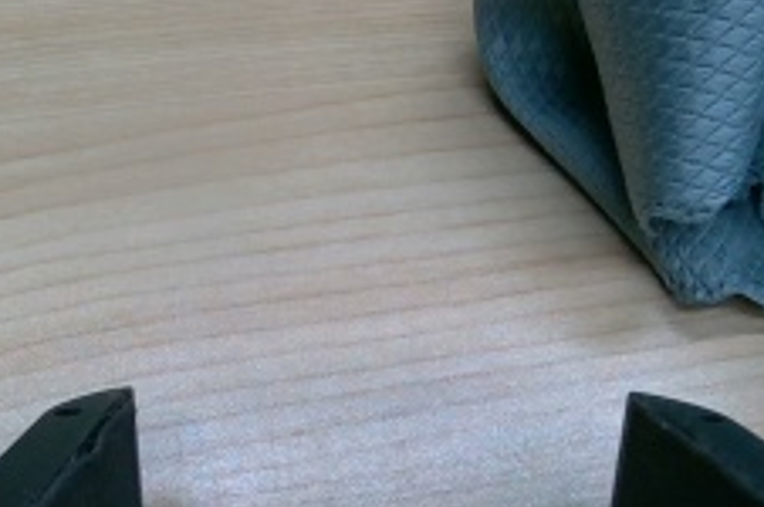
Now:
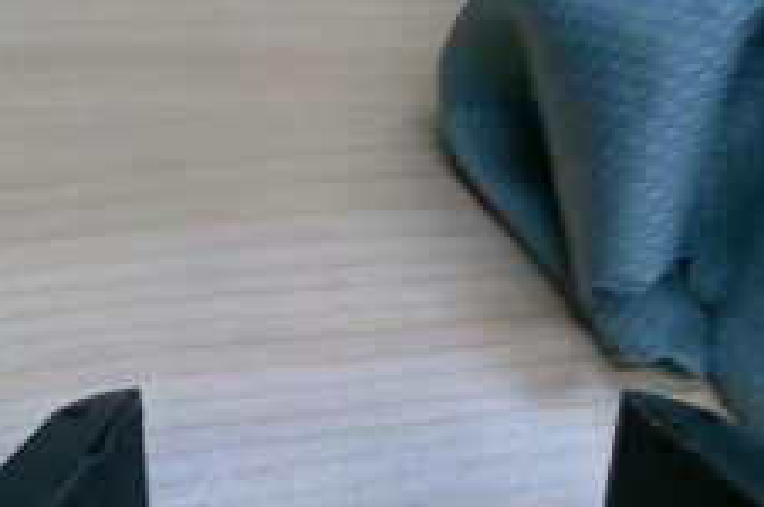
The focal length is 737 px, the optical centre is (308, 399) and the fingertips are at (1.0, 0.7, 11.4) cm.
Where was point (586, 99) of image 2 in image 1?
[640, 5]
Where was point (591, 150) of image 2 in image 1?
[645, 63]
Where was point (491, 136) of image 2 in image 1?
[534, 67]
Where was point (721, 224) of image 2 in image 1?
out of view
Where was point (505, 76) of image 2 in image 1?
out of view
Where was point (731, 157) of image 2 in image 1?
out of view
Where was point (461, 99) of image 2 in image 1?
[499, 28]
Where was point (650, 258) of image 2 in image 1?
[716, 181]
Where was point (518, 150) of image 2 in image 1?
[565, 80]
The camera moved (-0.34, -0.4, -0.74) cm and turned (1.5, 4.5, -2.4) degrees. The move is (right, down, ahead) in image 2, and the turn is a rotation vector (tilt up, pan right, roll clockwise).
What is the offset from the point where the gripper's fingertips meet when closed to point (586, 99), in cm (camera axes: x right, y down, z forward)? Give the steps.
In image 1: (640, 5)
Lens distortion: small
Without the rotation = (640, 5) rotated by (-1.5, -4.5, 2.4) degrees = (584, 54)
Disparity in y = 54 − 99 = -45 px
Pixels from centre = 54 − 399 = -345 px
Depth = (focal length × move down − pixels from centre × move ahead) / disparity = (737 × (-0.4) − (-345) × (-0.74)) / (-45) = (-294.8 − 255.3) / (-45) = -550.1 / (-45) = 12.2 cm
Right of the camera = (x − centre x) × depth / focal length = (586 − 308) × 12.2 / 737 = 4.6 cm
Down from the camera = (y − centre y) × depth / focal length = (99 − 399) × 12.2 / 737 = -5.0 cm
Offset = (right, down, depth) − fingertips = (4.6, -5.0, 12.2) − (1.0, 0.7, 11.4) = (3.6, -5.7, 0.8) cm
Would the fingertips close on that exact spot? no
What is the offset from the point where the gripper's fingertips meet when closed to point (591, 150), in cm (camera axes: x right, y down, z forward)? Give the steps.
In image 1: (645, 63)
Lens distortion: small
Without the rotation = (645, 63) rotated by (-1.5, -4.5, 2.4) degrees = (587, 109)
Disparity in y = 109 − 150 = -41 px
Pixels from centre = 109 − 399 = -290 px
Depth = (focal length × move down − pixels from centre × move ahead) / disparity = (737 × (-0.4) − (-290) × (-0.74)) / (-41) = (-294.8 − 214.6) / (-41) = -509.4 / (-41) = 12.4 cm
Right of the camera = (x − centre x) × depth / focal length = (591 − 308) × 12.4 / 737 = 4.8 cm
Down from the camera = (y − centre y) × depth / focal length = (150 − 399) × 12.4 / 737 = -4.2 cm
Offset = (right, down, depth) − fingertips = (4.8, -4.2, 12.4) − (1.0, 0.7, 11.4) = (3.8, -4.9, 1.0) cm
Would the fingertips close on that exact spot? no
